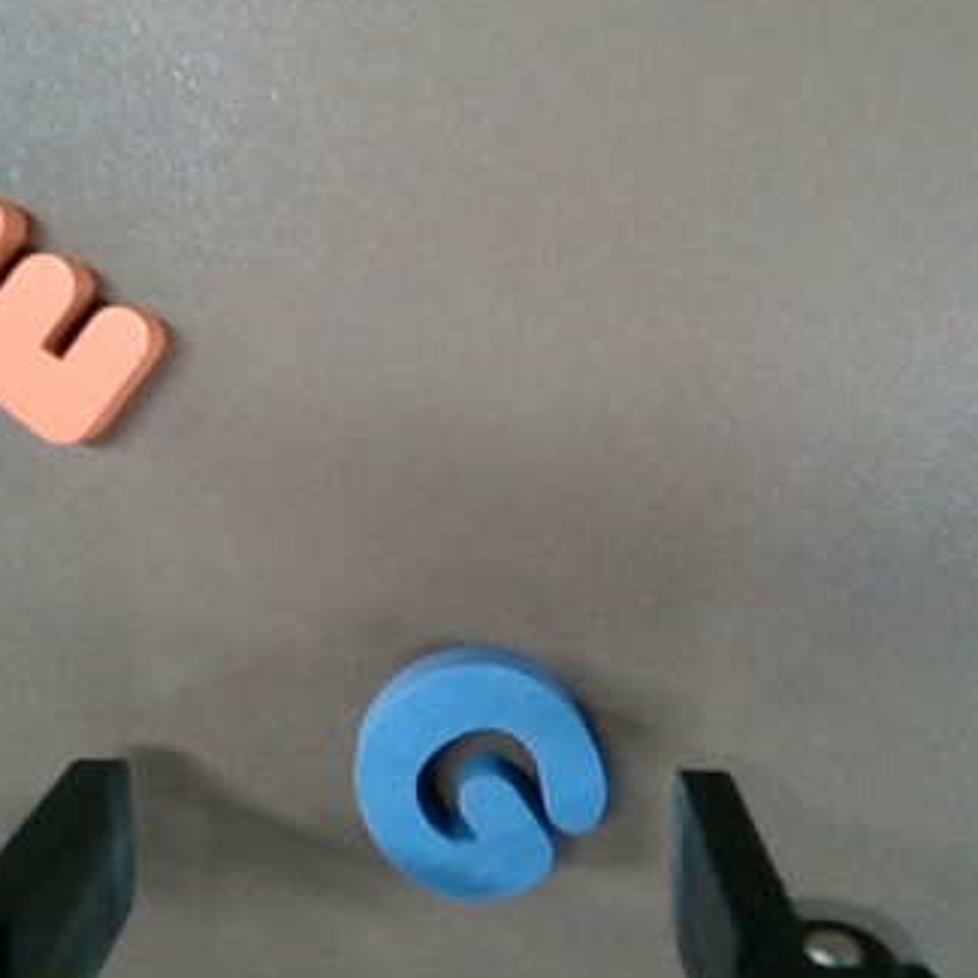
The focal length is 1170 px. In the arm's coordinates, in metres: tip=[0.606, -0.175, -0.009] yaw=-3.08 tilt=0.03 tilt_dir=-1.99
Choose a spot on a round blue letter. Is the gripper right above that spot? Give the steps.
Round blue letter: at (481, 774)
Where the gripper would land: (400, 844)
Error right in the picture ≈ 0.012 m
Error up in the picture ≈ 0.014 m
Picture right, in the arm's axes = (cos(yaw), sin(yaw)) = (cos(-3.08), sin(-3.08)) = (-0.998, -0.062)
Picture up, in the arm's axes = (-sin(yaw), cos(yaw)) = (0.062, -0.998)
Move = error right · picture right + error up · picture up = 0.012 · (-0.998, -0.062) + 0.014 · (0.062, -0.998) = (-0.011, -0.015) m
Target = tip + move = (0.606, -0.175) + (-0.011, -0.015) = (0.595, -0.190) m
Distance to move = √((-0.011)² + (-0.015)²) = 0.019 m
Lined up (within 0.02 m)? 0.019 < 0.02, so yes
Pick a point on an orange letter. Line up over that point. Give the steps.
Orange letter: at (28, 315)
Where the gripper would land: (400, 844)
Error right in the picture ≈ -0.044 m
Error up in the picture ≈ 0.075 m
Picture right, in the arm's axes = (cos(yaw), sin(yaw)) = (cos(-3.08), sin(-3.08)) = (-0.998, -0.062)
Picture up, in the arm's axes = (-sin(yaw), cos(yaw)) = (0.062, -0.998)
Move = error right · picture right + error up · picture up = -0.044 · (-0.998, -0.062) + 0.075 · (0.062, -0.998) = (0.049, -0.072) m
Target = tip + move = (0.606, -0.175) + (0.049, -0.072) = (0.655, -0.247) m
Distance to move = √(0.049² + (-0.072)²) = 0.087 m
Lined up already (within 0.02 m)? 0.087 ≥ 0.02, so no
